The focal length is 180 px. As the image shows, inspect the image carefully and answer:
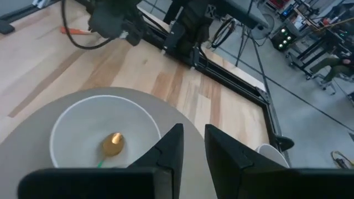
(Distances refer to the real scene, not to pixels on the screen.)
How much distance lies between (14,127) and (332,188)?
35.3 centimetres

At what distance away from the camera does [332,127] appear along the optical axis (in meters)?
3.20

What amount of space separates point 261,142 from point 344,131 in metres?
4.05

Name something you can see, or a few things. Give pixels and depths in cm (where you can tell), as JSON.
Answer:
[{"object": "gold spoon", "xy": [114, 143], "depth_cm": 30.0}, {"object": "small white cup", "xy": [271, 154]}]

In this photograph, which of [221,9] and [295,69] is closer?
[221,9]

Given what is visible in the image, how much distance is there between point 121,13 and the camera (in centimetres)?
36.6

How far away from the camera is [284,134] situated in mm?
2328

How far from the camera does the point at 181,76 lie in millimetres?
534

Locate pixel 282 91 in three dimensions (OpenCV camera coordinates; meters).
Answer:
(1.835, -0.159, 3.120)

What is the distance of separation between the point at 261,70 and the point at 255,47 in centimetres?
86.9

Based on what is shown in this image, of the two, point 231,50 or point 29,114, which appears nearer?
point 29,114

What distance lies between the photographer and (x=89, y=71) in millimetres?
383

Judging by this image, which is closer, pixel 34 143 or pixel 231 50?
pixel 34 143

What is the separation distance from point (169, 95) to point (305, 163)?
2444 millimetres

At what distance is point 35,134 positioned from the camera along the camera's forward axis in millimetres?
268

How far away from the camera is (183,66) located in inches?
22.47

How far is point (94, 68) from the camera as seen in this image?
397 mm

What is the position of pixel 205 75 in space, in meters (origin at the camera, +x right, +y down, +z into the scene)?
(0.092, -0.084, 0.599)
